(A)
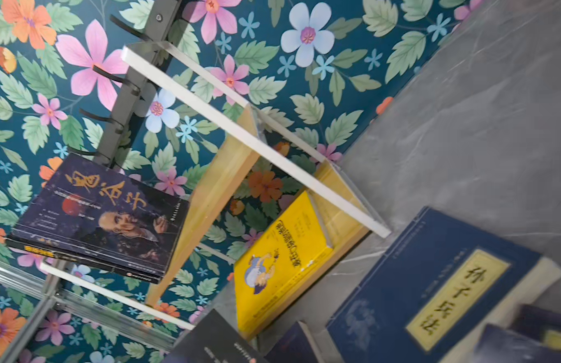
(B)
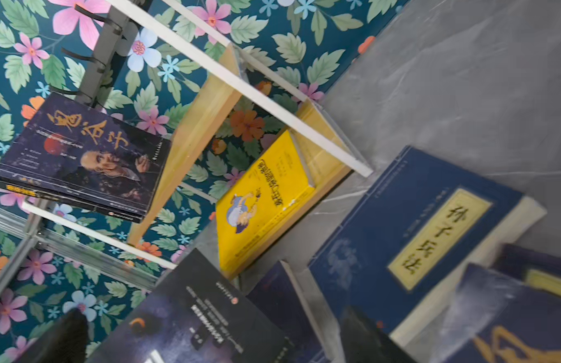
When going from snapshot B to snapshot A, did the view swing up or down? up
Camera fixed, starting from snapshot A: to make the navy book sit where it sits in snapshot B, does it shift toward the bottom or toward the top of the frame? toward the top
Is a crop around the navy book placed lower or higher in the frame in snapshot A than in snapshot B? lower
